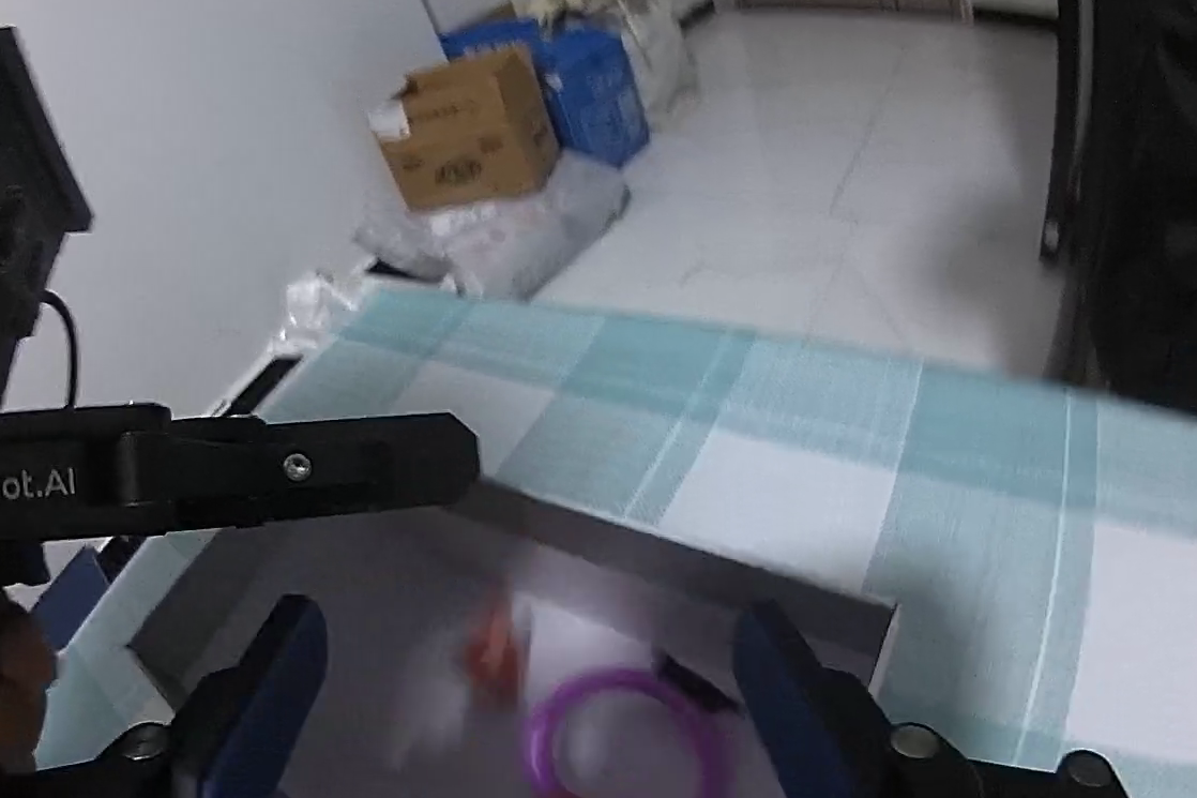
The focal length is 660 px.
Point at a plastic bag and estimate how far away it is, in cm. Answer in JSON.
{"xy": [504, 247], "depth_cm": 101.1}
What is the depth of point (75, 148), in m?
0.706
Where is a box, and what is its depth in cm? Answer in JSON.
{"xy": [469, 132], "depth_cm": 99.6}
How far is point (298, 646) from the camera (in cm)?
9.3
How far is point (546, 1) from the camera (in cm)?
119.2
